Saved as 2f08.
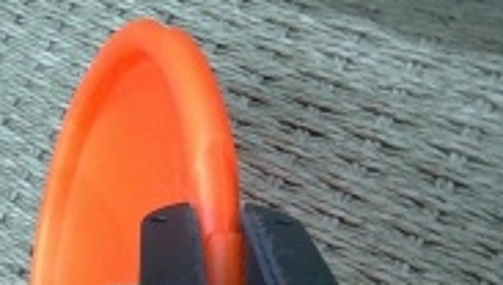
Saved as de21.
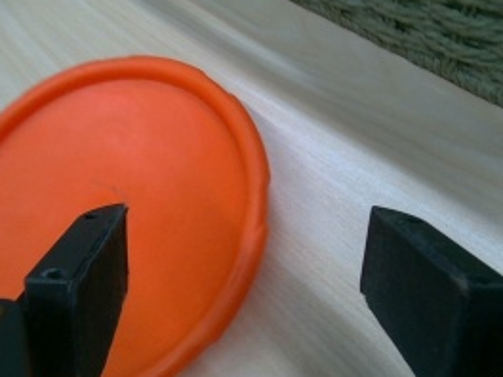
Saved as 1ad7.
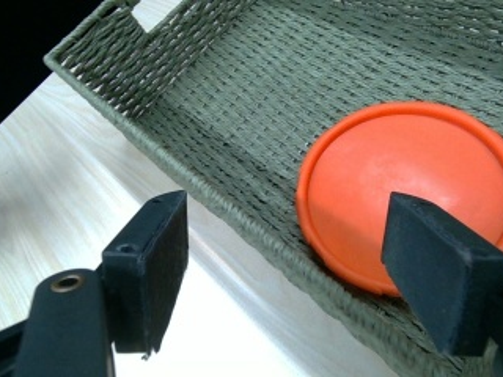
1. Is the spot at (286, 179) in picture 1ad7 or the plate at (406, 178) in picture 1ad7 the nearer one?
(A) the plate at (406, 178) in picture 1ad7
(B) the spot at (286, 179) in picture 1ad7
(A) the plate at (406, 178) in picture 1ad7
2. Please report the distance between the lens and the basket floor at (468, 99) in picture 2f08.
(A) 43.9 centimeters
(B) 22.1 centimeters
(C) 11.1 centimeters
(B) 22.1 centimeters
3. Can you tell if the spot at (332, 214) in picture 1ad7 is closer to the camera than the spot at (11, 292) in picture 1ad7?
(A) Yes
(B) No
(A) Yes
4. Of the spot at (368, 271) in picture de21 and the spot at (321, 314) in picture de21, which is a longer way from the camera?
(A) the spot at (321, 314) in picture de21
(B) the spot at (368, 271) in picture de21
(A) the spot at (321, 314) in picture de21
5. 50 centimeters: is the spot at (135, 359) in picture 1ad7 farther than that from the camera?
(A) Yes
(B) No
(B) No
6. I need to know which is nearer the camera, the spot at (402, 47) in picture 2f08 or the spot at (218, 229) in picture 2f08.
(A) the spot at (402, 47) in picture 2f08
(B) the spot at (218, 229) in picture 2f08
(B) the spot at (218, 229) in picture 2f08
